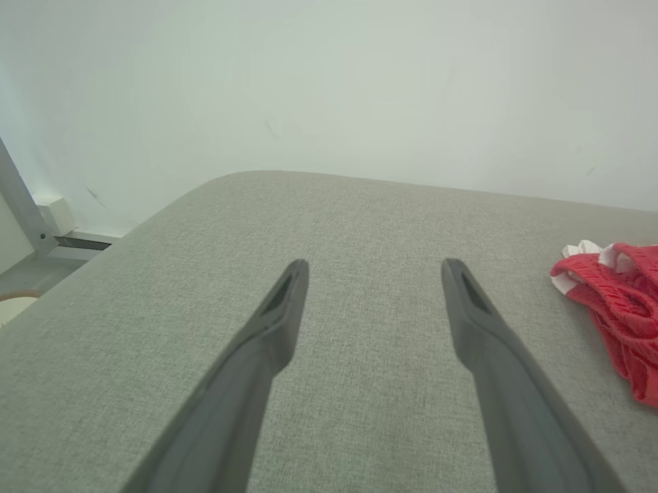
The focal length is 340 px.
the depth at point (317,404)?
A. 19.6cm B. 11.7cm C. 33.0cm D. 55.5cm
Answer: A. 19.6cm
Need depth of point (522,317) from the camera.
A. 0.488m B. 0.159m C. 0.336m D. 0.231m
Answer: D. 0.231m
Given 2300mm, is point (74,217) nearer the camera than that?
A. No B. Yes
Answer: B. Yes
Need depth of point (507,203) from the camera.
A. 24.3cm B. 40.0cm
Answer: B. 40.0cm
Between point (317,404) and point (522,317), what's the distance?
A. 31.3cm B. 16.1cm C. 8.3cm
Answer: B. 16.1cm
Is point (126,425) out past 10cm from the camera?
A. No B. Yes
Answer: B. Yes
